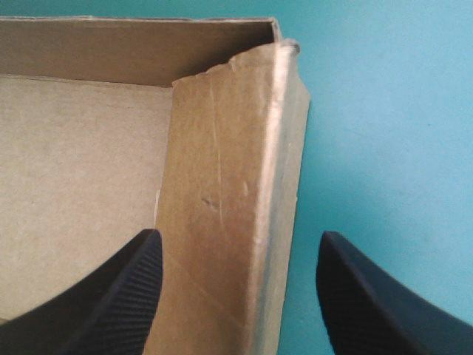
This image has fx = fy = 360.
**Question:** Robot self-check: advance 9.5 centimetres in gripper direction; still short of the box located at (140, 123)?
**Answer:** yes

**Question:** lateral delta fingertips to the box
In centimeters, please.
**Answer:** left by 6.2 centimetres

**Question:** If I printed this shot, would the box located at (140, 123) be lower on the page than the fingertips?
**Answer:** no

